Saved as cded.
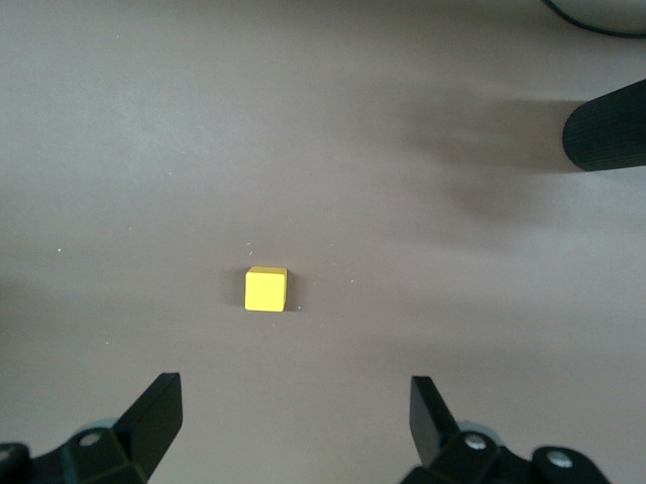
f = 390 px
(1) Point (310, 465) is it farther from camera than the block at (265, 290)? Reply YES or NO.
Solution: YES
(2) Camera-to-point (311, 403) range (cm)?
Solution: 56.6 centimetres
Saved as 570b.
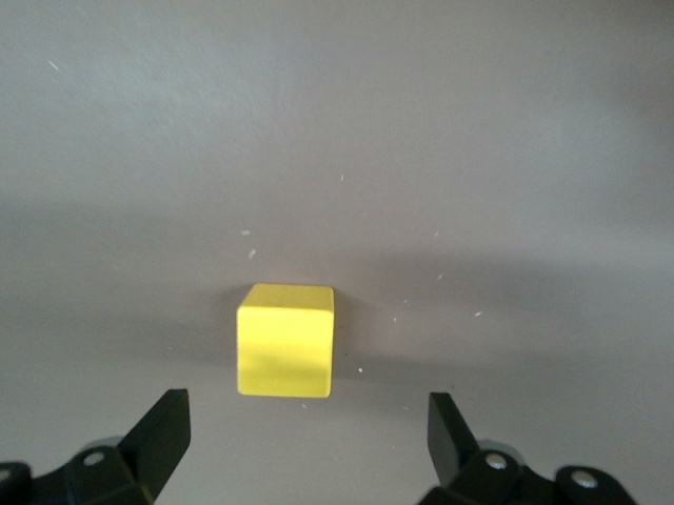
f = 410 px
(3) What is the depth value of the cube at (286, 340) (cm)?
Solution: 19.8 centimetres
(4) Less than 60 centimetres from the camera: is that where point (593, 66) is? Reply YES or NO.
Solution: YES
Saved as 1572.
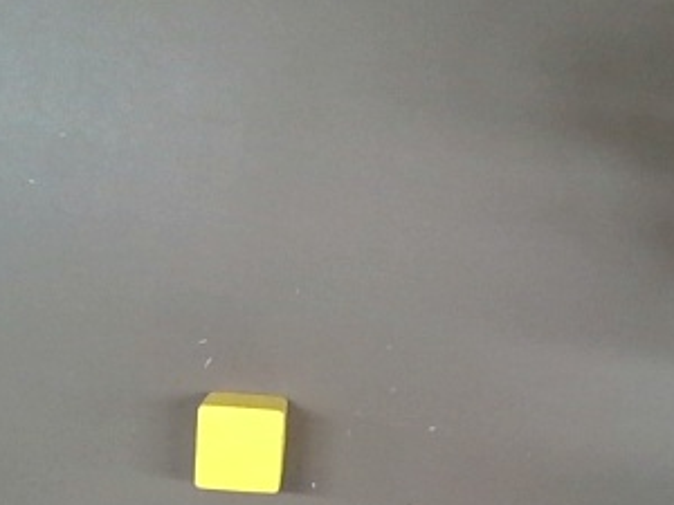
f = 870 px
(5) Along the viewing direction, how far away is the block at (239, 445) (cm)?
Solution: 48.4 centimetres
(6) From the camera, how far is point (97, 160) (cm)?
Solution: 54.0 centimetres
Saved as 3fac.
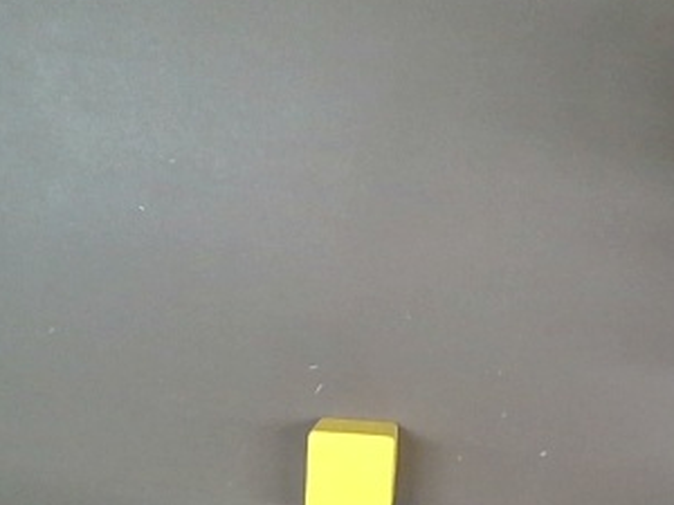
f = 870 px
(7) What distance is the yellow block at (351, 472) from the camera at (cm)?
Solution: 48.2 centimetres
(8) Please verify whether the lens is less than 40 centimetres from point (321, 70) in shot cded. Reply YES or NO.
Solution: NO
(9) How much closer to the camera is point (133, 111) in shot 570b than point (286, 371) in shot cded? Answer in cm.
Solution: 32.8 centimetres
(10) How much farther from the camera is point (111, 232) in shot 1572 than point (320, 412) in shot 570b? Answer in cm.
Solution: 27.5 centimetres
